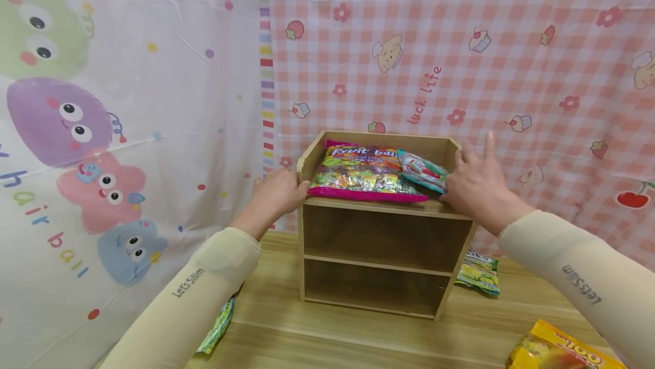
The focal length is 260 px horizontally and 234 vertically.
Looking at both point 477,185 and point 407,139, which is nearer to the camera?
point 477,185

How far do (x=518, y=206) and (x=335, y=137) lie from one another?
440 mm

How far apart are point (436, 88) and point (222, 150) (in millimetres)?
580

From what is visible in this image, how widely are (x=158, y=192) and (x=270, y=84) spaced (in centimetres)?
39.5

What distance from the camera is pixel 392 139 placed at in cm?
64.4

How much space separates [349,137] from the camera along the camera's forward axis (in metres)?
0.662

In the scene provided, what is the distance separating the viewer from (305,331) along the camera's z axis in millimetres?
547

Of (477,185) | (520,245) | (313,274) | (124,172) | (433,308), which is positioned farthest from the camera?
(313,274)

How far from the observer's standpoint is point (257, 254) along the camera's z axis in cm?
33.5

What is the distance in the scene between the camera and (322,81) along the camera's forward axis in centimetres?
61.0

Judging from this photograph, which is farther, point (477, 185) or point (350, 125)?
point (350, 125)

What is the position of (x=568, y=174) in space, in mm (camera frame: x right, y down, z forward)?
(567, -27, 608)

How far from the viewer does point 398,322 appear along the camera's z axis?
1.870 ft

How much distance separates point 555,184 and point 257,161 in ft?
2.568

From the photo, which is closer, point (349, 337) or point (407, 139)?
point (349, 337)

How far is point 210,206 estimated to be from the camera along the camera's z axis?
2.474ft

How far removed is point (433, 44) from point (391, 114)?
0.570 feet

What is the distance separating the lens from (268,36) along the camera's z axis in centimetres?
57.2

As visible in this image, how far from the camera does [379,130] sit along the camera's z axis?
647mm

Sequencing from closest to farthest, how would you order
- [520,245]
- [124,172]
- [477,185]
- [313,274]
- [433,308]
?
[520,245]
[477,185]
[124,172]
[433,308]
[313,274]

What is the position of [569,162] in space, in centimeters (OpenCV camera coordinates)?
(55.9, -5.6, 59.7)

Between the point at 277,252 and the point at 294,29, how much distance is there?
634 mm

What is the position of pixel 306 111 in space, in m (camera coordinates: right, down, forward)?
(-0.060, -0.205, 0.646)
